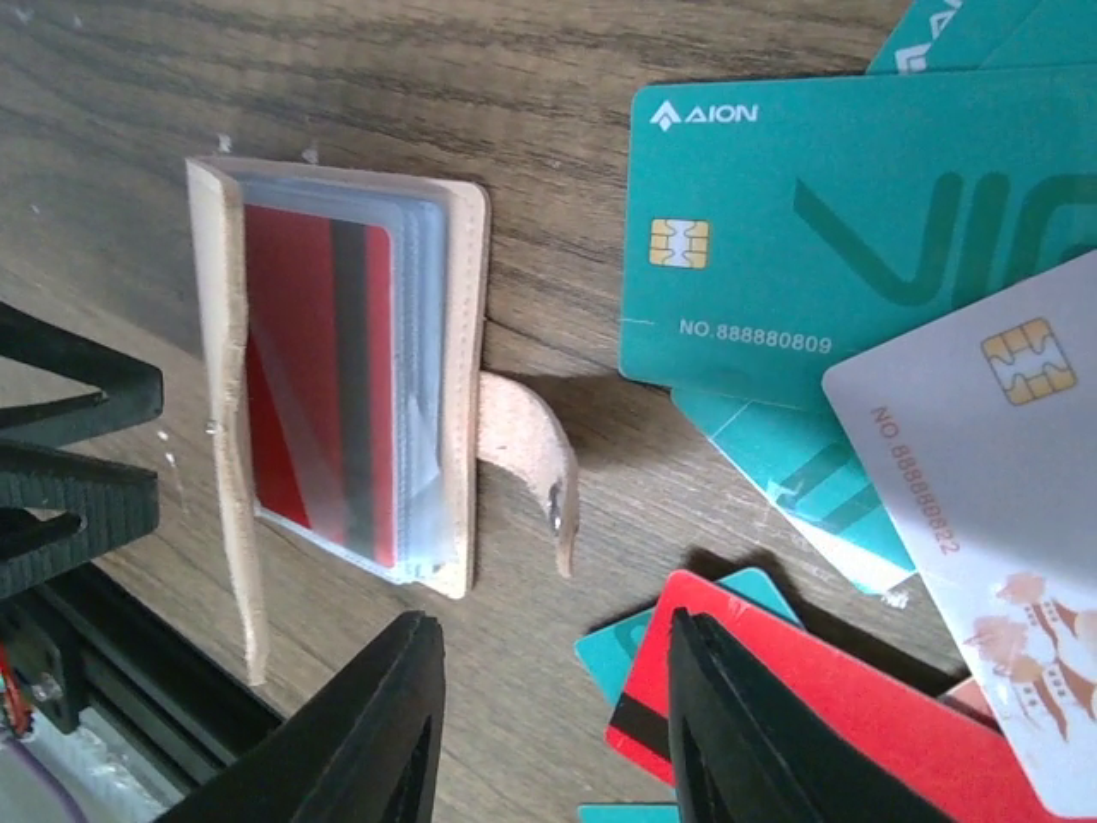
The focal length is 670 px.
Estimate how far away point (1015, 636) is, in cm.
10.8
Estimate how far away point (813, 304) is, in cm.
11.4
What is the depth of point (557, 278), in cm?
13.9
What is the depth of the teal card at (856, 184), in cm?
10.4
